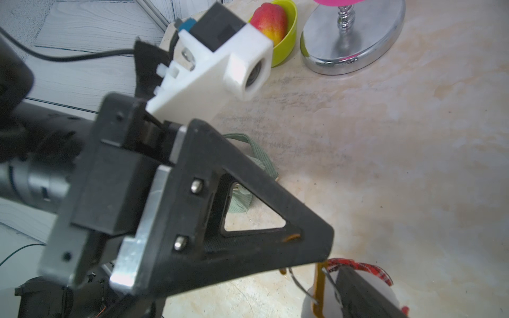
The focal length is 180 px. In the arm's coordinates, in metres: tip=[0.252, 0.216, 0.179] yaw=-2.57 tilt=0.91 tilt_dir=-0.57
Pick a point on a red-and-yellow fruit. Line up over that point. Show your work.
Red-and-yellow fruit: pixel (268, 21)
Spot straight below the gripper: (253, 269)
Offset right in the picture ≈ -0.025 m (measured parallel to the ground, though from here the point appears right of the landing spot)
Offset up in the picture ≈ 0.324 m
Picture right, in the arm's axes = (cos(yaw), sin(yaw)) = (cos(-2.57), sin(-2.57)) = (-0.841, -0.541)
Picture up, in the arm's axes = (-sin(yaw), cos(yaw)) = (0.541, -0.841)
Move = offset right × picture right + offset up × picture up = -0.025 × (-0.841, -0.541) + 0.324 × (0.541, -0.841) = (0.196, -0.259) m
Target = tip + move = (0.252, 0.216) + (0.196, -0.259) = (0.448, -0.043) m
Distance to move = √(0.196² + (-0.259)²) = 0.325 m
Lined up to begin with (within 0.02 m)? 0.325 ≥ 0.02, so no
